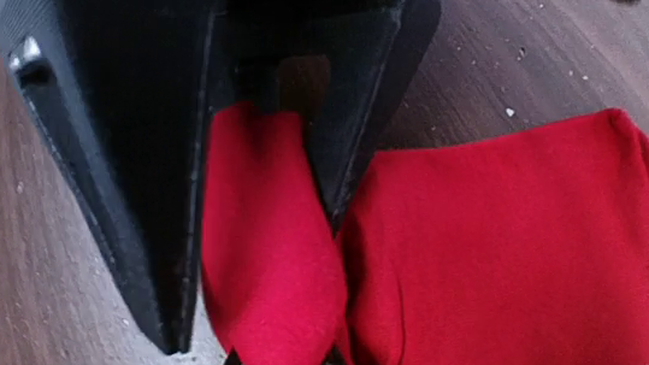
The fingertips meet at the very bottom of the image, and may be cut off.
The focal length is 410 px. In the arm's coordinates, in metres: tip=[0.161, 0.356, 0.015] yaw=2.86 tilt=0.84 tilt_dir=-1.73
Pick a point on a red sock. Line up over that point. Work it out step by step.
Red sock: at (483, 289)
Where the gripper would land: (285, 361)
Gap right in the picture ≈ 0.053 m
Gap up in the picture ≈ 0.014 m
Picture right, in the arm's axes = (cos(yaw), sin(yaw)) = (cos(2.86), sin(2.86)) = (-0.961, 0.278)
Picture up, in the arm's axes = (-sin(yaw), cos(yaw)) = (-0.278, -0.961)
Move = gap right × picture right + gap up × picture up = 0.053 × (-0.961, 0.278) + 0.014 × (-0.278, -0.961) = (-0.055, 0.001) m
Target = tip + move = (0.161, 0.356) + (-0.055, 0.001) = (0.106, 0.357) m
Distance to move = √((-0.055)² + 0.001²) = 0.055 m
Lined up to begin with (within 0.02 m)? 0.055 ≥ 0.02, so no
